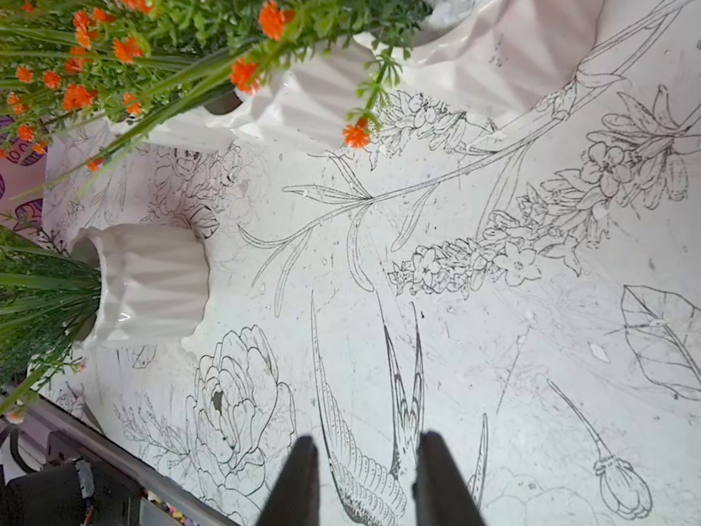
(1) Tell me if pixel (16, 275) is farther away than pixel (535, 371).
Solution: yes
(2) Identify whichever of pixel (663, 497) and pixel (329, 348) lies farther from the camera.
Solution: pixel (329, 348)
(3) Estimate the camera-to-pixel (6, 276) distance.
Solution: approximately 30.6 cm
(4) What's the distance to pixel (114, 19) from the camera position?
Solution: approximately 19.3 cm
